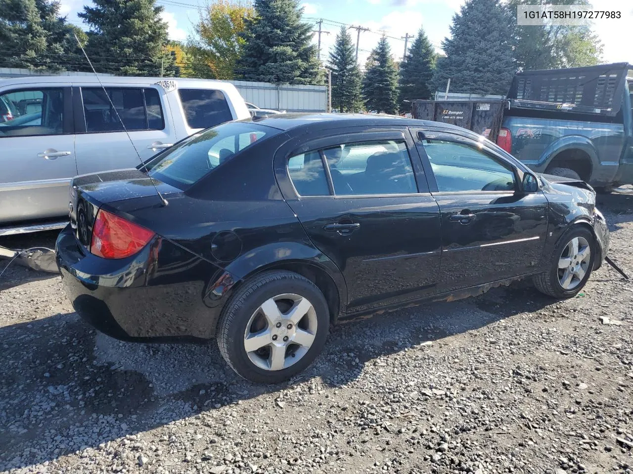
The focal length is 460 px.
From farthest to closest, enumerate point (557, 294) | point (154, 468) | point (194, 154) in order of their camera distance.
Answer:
point (557, 294) → point (194, 154) → point (154, 468)

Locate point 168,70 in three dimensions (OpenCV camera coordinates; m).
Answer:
(-9.32, -10.50, 29.27)

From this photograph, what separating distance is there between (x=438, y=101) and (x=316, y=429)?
20.6ft

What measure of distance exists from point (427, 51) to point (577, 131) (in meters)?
30.5

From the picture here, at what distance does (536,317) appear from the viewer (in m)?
4.10

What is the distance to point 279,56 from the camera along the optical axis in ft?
90.6

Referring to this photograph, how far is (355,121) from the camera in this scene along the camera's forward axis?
337cm

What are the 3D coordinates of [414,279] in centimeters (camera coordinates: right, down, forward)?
(73, 32, 344)

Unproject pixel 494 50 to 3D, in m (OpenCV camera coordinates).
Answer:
(11.88, -12.47, 30.98)

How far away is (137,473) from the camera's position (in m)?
2.27

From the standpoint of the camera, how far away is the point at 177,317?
2.69 m

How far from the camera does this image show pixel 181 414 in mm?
2711

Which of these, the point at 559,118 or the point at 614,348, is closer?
the point at 614,348

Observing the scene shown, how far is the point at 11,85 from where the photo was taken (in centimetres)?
488

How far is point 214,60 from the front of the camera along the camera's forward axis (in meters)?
42.2

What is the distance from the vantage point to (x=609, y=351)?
3543 millimetres

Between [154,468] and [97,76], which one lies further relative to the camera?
[97,76]

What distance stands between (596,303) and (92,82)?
18.9ft

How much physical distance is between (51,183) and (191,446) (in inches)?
149

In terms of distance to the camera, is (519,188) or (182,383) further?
(519,188)

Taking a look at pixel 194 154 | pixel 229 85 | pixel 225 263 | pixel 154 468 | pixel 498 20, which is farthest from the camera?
pixel 498 20

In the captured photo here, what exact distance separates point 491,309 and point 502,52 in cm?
3236

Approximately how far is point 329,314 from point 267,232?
75 centimetres
